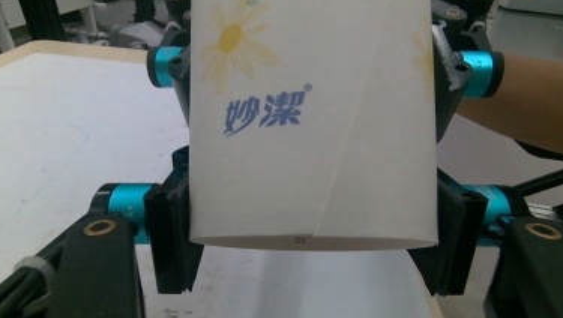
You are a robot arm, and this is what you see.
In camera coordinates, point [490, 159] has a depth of 166 cm.
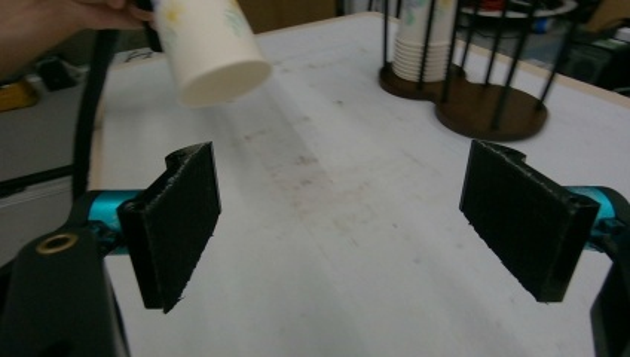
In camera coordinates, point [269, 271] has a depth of 21 cm.
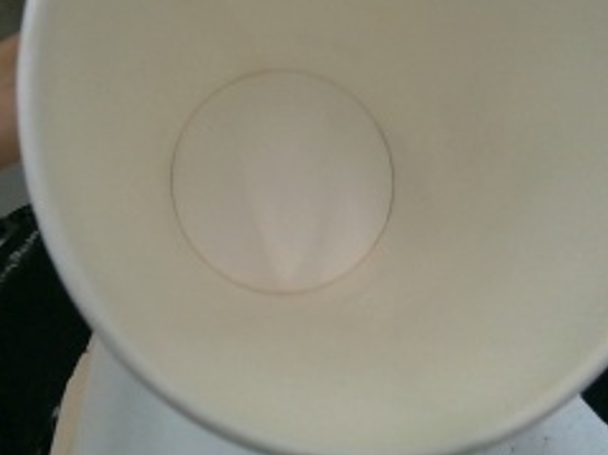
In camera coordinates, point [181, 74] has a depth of 9 cm.
